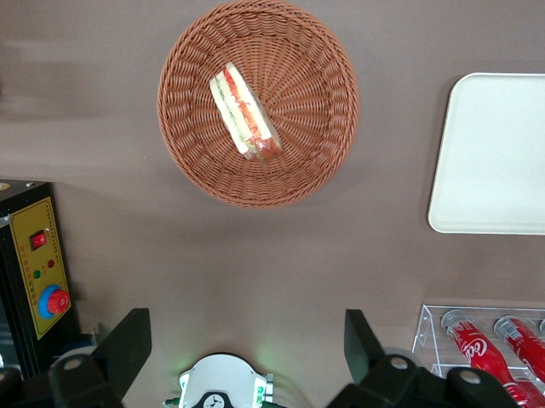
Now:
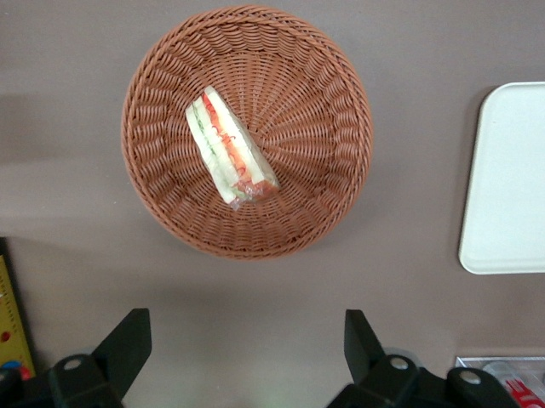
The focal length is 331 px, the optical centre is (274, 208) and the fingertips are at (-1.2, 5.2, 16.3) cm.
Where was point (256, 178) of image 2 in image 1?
[265, 136]
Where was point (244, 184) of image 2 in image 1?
[256, 140]
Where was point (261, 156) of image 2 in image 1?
[269, 122]
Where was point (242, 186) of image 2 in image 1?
[254, 141]
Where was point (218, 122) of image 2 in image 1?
[236, 92]
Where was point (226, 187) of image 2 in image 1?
[241, 141]
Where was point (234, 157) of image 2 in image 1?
[248, 119]
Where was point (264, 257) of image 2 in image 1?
[266, 205]
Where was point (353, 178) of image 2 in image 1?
[342, 143]
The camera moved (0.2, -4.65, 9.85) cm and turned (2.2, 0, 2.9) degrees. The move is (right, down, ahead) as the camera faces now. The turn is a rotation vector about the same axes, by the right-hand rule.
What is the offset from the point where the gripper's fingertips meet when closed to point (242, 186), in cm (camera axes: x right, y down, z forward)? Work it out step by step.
Match in image 1: (254, 141)
Lens distortion: small
Corrected for the turn = (254, 141) rotated by (-2.2, 0, -2.9) degrees = (251, 155)
Disparity in y = 155 - 186 = -31 px
Pixels from centre = 155 - 208 = -53 px
Depth = (focal length * move down - pixels from centre * move ahead) / disparity = (331 * (-4.65) - (-53) * 9.85) / (-31) = (-1539.15 - (-522.05)) / (-31) = -1017.1 / (-31) = 32.8 cm
Right of the camera = (x - centre x) * depth / focal length = (242 - 274) * 32.8 / 331 = -3.2 cm
Down from the camera = (y - centre y) * depth / focal length = (186 - 208) * 32.8 / 331 = -2.2 cm
Offset = (right, down, depth) - fingertips = (-3.2, -2.2, 32.8) - (-1.2, 5.2, 16.3) = (-2.0, -7.4, 16.5) cm
Between the fingers? no
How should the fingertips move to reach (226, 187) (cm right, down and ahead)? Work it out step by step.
Match in image 1: (241, 141)
Lens distortion: small
Corrected for the turn = (241, 141) rotated by (-2.2, 0, -2.9) degrees = (238, 156)
Disparity in y = 156 - 187 = -31 px
Pixels from centre = 156 - 208 = -52 px
Depth = (focal length * move down - pixels from centre * move ahead) / disparity = (331 * (-4.65) - (-52) * 9.85) / (-31) = (-1539.15 - (-512.2)) / (-31) = -1026.95 / (-31) = 33.1 cm
Right of the camera = (x - centre x) * depth / focal length = (226 - 274) * 33.1 / 331 = -4.8 cm
Down from the camera = (y - centre y) * depth / focal length = (187 - 208) * 33.1 / 331 = -2.1 cm
Offset = (right, down, depth) - fingertips = (-4.8, -2.1, 33.1) - (-1.2, 5.2, 16.3) = (-3.6, -7.3, 16.8) cm
Between the fingers? no
